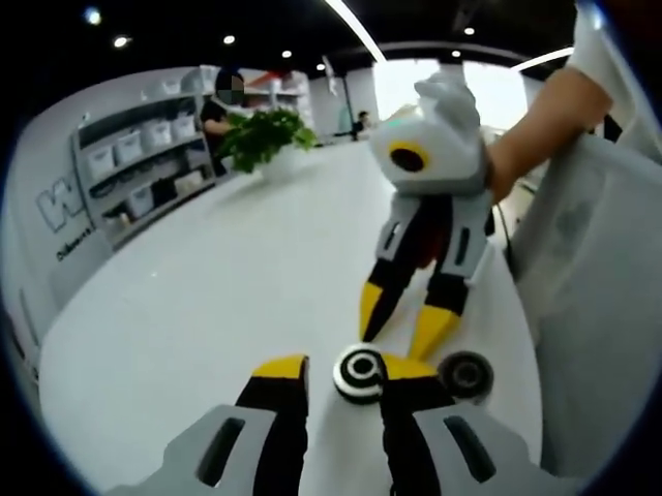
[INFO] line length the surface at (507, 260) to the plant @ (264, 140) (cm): 71.3
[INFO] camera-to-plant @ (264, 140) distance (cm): 61.7
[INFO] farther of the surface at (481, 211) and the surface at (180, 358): surface at (180, 358)
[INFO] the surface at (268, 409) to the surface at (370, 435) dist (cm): 8.4
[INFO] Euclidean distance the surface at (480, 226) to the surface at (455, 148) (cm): 5.3
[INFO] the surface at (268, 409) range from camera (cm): 6.1
